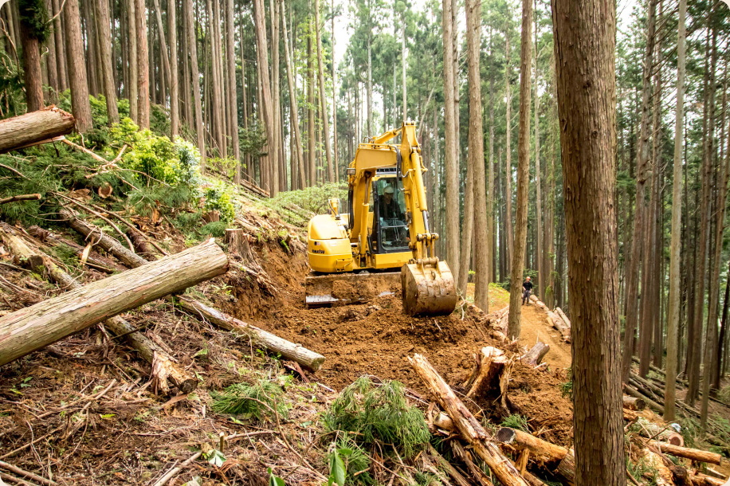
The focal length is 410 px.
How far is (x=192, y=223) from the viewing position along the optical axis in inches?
291

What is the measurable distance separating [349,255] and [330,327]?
7.36 ft

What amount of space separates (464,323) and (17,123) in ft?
19.4

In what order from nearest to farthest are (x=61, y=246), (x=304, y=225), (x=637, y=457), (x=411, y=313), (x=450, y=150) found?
(x=637, y=457), (x=61, y=246), (x=411, y=313), (x=450, y=150), (x=304, y=225)

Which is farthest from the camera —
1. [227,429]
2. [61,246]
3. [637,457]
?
[61,246]

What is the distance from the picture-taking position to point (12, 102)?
633 cm

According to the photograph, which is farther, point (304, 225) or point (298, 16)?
point (298, 16)

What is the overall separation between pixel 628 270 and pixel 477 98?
10.6 meters

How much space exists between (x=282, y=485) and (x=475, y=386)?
2391mm

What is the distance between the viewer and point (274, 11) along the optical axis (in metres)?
22.0

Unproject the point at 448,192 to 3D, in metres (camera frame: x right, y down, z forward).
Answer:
(2.23, -1.35, 10.96)

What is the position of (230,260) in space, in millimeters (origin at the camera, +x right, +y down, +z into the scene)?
(-2244, 300, 6840)

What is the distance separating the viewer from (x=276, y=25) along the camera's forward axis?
22.0 meters

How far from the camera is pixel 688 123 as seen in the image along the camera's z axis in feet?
60.0

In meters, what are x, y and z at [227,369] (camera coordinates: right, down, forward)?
(-1.30, 1.20, 3.87)

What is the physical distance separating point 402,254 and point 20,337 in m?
6.75

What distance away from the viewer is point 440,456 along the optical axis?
346 centimetres

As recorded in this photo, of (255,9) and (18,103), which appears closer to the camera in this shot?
(18,103)

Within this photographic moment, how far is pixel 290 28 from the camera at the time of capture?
2900 cm

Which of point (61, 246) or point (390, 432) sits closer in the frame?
point (390, 432)

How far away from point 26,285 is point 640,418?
21.3ft

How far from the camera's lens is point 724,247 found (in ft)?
49.1

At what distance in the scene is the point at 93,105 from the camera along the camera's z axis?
43.1 feet
